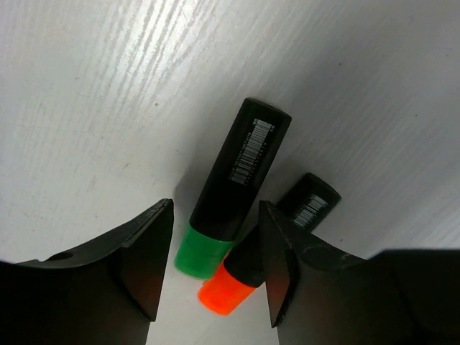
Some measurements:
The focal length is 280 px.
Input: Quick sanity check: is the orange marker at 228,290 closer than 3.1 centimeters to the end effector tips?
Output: No
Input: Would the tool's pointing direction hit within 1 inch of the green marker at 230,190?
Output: Yes
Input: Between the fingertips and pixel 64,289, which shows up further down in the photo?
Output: Pixel 64,289
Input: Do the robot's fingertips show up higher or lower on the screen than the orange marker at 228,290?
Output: Higher
